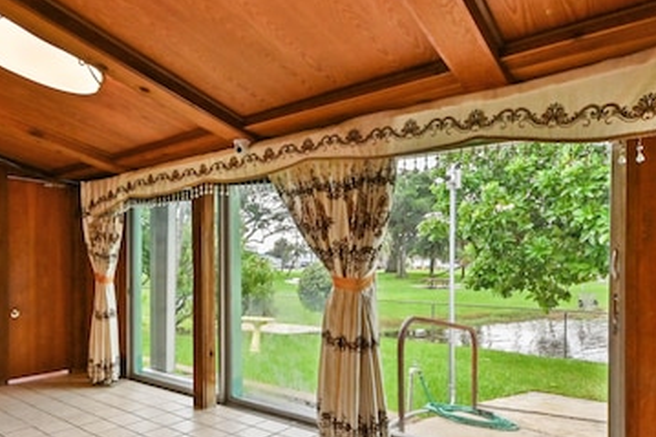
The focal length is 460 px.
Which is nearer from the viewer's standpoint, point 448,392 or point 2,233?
point 448,392

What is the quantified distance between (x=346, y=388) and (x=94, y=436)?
1777 mm

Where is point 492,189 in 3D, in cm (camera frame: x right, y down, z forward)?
(97, -15, 322)

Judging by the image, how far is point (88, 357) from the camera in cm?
420

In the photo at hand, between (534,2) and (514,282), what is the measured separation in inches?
62.5

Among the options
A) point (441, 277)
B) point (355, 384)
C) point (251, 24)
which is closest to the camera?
point (251, 24)

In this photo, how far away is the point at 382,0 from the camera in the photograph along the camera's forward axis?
80.1 inches

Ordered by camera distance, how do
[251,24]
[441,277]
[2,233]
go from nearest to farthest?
1. [251,24]
2. [441,277]
3. [2,233]

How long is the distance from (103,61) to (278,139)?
123 centimetres

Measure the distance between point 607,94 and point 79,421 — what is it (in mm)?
3679

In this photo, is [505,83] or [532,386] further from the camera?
[532,386]

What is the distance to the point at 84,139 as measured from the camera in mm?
3638

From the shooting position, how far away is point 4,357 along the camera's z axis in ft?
12.9

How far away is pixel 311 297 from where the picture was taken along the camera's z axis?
140 inches

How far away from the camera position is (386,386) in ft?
10.2

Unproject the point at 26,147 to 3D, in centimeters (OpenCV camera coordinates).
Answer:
(-272, -66, 382)

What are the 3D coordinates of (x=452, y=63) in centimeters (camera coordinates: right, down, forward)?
(50, -66, 231)

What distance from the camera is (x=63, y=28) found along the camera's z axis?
2.05 metres

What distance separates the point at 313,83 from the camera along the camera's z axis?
2708mm

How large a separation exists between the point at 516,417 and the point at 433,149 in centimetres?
181

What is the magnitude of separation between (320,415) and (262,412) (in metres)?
0.89

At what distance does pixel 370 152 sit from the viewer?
2.81 metres

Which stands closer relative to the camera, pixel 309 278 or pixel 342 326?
pixel 342 326
